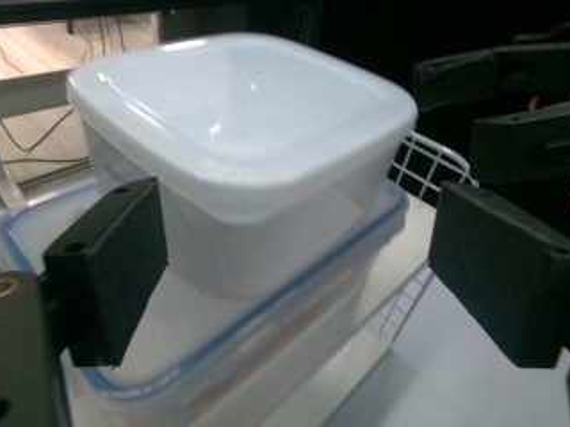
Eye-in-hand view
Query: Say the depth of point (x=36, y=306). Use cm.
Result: 6.1 centimeters
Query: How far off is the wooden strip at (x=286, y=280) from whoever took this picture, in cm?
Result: This photo doesn't show any wooden strip.
